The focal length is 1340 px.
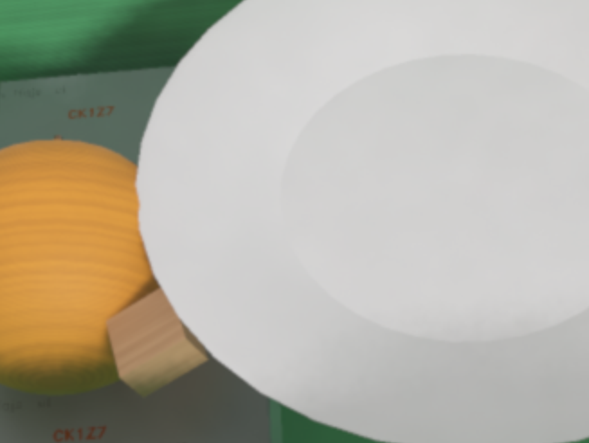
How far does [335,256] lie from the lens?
402mm

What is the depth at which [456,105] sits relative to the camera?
43.5 centimetres

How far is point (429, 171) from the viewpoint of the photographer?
1.376 feet

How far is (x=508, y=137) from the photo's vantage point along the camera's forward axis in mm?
425
